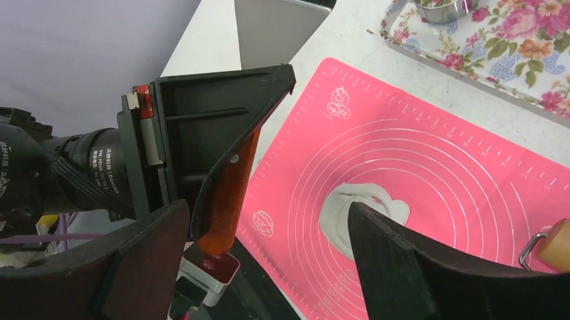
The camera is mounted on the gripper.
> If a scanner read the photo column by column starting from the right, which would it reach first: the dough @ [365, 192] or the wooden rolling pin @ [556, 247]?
the wooden rolling pin
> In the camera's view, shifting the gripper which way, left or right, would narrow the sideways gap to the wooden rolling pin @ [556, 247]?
right
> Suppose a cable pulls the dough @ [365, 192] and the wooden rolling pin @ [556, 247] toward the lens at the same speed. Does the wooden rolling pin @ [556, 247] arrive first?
yes
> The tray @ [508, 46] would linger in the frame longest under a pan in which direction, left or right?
right
